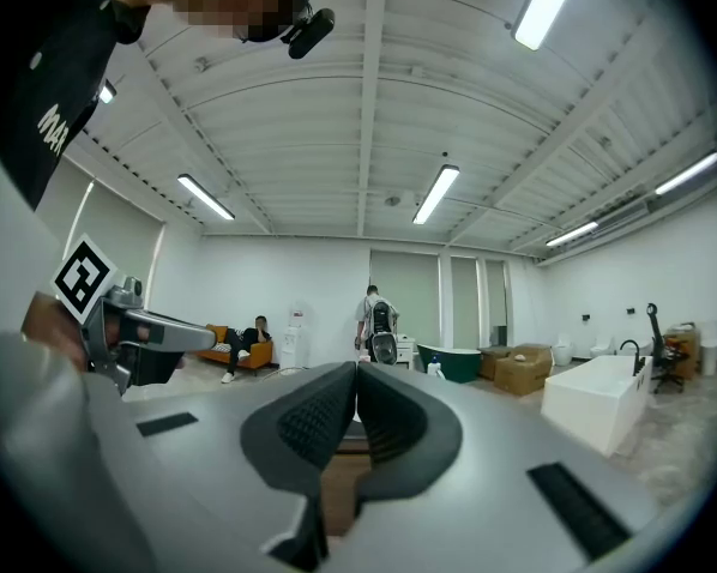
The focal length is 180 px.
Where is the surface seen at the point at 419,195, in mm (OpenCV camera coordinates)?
(858, -1276, 2308)

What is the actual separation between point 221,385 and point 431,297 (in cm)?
391.9

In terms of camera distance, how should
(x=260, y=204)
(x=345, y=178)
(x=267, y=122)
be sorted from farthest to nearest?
1. (x=260, y=204)
2. (x=345, y=178)
3. (x=267, y=122)

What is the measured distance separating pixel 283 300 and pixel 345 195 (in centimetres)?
224.6

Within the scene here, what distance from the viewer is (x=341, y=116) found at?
125.9cm

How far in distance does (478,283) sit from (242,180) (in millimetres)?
4847

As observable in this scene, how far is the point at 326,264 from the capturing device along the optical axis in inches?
139.66

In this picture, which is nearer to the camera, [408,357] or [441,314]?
[408,357]

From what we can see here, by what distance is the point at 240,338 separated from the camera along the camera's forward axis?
115.47 inches

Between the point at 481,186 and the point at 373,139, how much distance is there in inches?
63.21

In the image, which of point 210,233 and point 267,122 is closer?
point 267,122

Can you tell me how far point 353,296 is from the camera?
344.7 centimetres

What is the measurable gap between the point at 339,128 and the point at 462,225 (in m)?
2.629

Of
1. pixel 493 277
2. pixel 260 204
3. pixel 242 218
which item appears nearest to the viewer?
pixel 260 204

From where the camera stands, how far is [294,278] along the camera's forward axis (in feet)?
11.399

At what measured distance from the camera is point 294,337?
9.462 ft

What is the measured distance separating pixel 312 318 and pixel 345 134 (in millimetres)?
2926

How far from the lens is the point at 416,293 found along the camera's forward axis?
3617 mm

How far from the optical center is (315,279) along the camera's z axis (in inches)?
137.23

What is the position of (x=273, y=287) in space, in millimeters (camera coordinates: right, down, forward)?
(-1688, 24, 3434)

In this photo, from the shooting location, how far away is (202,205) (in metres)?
2.606

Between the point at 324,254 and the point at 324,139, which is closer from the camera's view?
the point at 324,139

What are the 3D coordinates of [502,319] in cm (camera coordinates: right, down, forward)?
(333.4, 80.5, 351.6)
